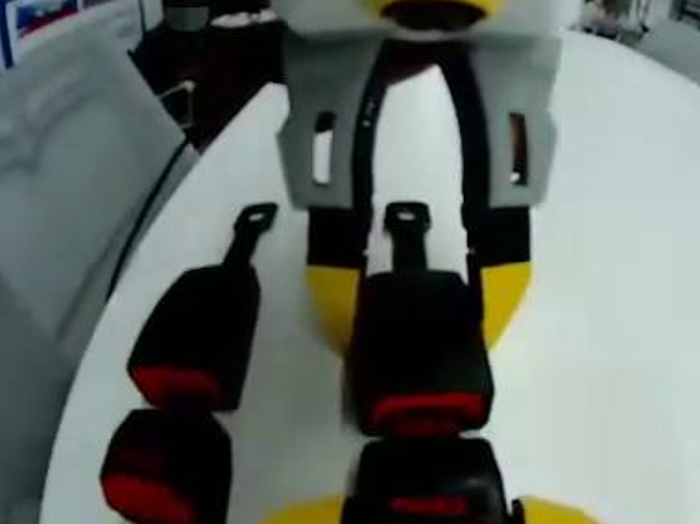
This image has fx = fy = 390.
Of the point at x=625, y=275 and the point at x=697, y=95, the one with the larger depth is the point at x=697, y=95.
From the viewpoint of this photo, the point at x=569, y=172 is 28.5 centimetres away.
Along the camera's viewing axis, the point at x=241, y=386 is 15.6 centimetres out.
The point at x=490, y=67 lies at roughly 10.8 centimetres from the camera.
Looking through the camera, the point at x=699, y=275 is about 18.9 centimetres away.
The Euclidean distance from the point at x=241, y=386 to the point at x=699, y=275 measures 28.8 centimetres.
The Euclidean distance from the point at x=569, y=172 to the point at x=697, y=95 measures 89.1 centimetres.
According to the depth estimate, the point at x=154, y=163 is 31.2 centimetres from the camera.
